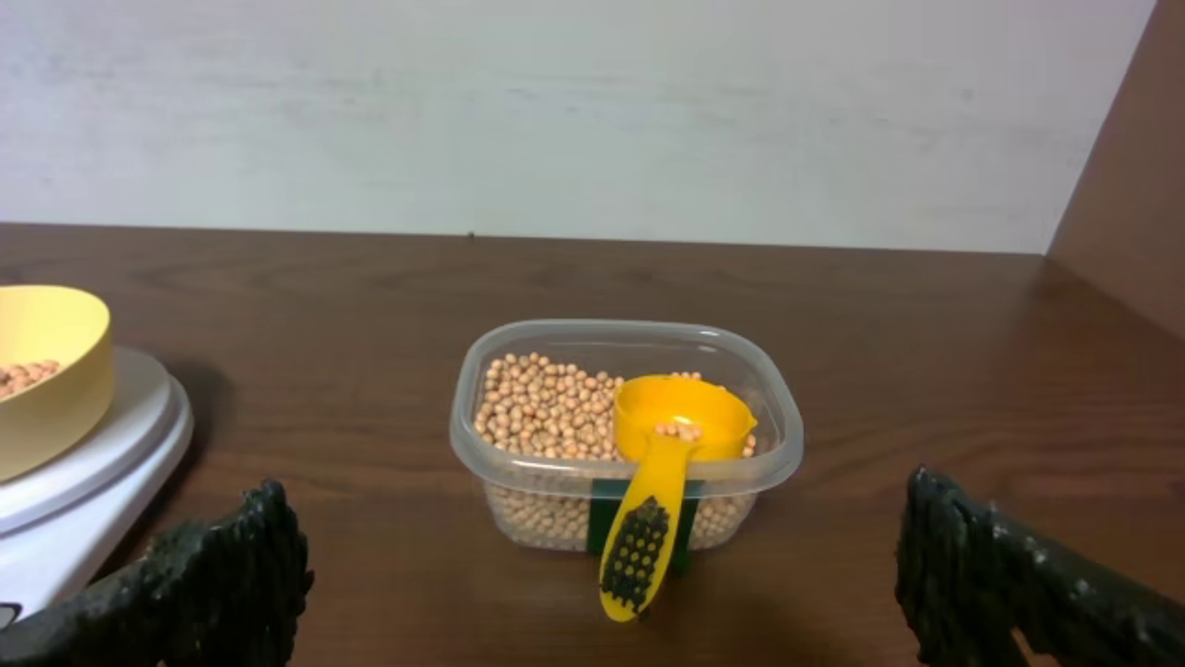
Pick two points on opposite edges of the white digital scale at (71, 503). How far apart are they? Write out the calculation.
Actual size ≈ 4.6 cm
Edge pixels: (43, 465), (124, 533)
Size in the image = √((124 − 43)² + (533 − 465)²) = 106 px
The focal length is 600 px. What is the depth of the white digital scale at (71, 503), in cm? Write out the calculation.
Distance = focal length × actual size ÷ size in the image = 600 × 4.6 ÷ 106 = 26.0 cm
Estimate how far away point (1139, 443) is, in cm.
39.7
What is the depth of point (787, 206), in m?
0.623
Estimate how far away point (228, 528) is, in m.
0.082
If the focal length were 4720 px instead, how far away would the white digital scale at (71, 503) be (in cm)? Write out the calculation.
Distance = focal length × actual size ÷ size in the image = 4720 × 4.6 ÷ 106 = 204.8 cm
